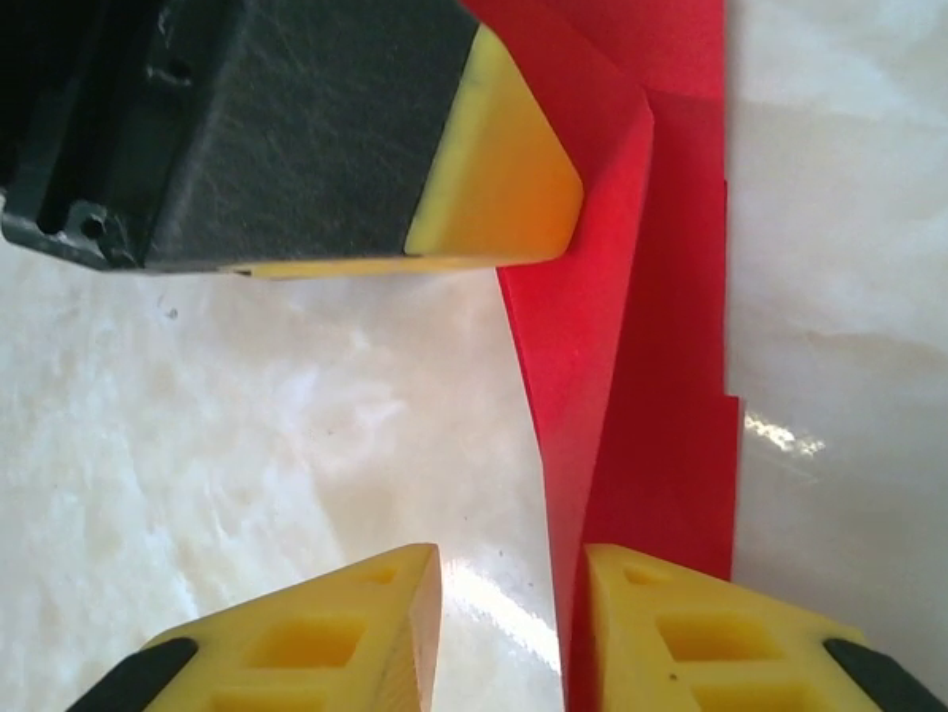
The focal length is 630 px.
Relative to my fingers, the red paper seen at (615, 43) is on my right.
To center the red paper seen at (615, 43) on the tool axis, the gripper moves 0.023m to the right and 0.071m up.
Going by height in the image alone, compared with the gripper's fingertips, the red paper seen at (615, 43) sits higher.
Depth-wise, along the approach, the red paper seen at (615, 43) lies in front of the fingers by 0.079m.
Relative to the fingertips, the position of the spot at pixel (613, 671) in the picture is lower.
